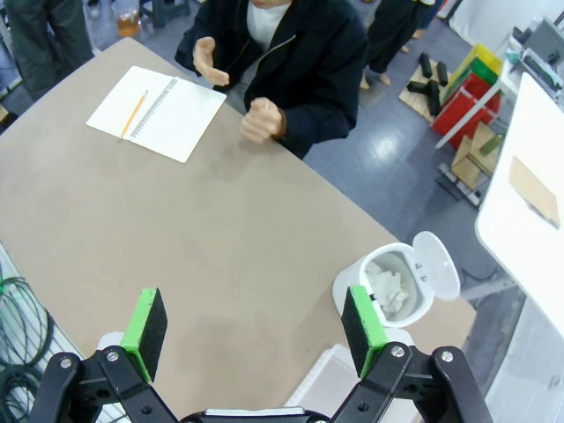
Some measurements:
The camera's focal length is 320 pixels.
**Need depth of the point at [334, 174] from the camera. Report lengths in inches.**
around 68.8 in

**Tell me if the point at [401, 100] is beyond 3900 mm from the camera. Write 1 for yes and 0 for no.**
0

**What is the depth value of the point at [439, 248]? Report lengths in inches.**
around 16.3 in

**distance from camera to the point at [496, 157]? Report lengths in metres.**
around 1.608 m

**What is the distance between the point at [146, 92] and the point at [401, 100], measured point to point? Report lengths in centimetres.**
around 189.9 cm

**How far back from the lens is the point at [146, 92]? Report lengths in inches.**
around 27.0 in

